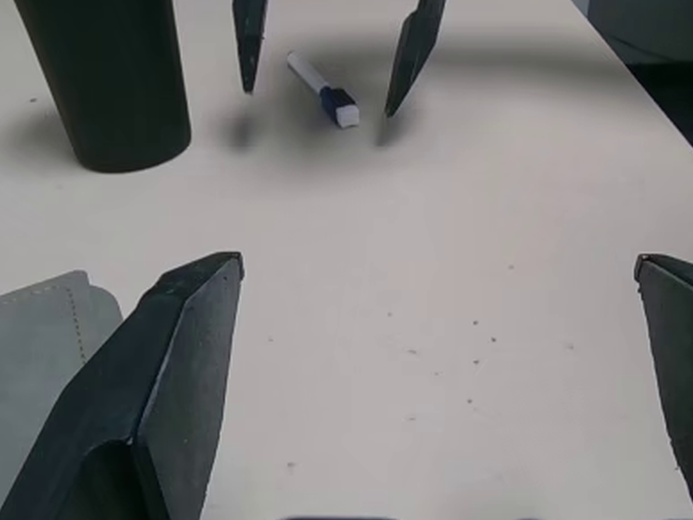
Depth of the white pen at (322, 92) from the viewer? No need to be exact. 43cm
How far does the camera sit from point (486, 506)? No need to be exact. 19cm
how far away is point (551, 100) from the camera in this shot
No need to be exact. 42cm
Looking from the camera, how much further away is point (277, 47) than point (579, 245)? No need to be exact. 25cm
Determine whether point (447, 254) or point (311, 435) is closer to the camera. point (311, 435)
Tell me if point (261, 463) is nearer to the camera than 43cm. yep
